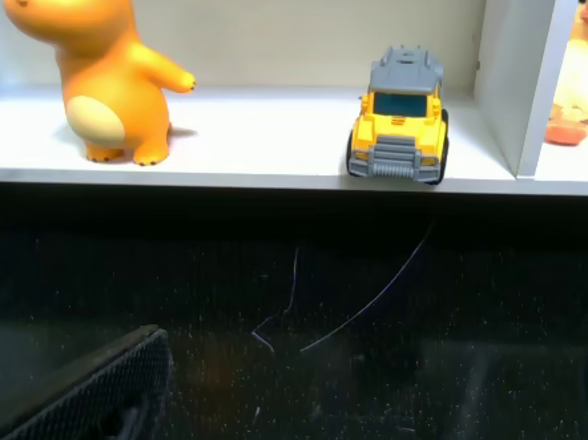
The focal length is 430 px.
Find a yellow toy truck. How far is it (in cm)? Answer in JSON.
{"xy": [399, 134], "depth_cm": 25.3}
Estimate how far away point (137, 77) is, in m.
0.28
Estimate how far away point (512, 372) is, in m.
0.27
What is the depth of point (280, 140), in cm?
34.4
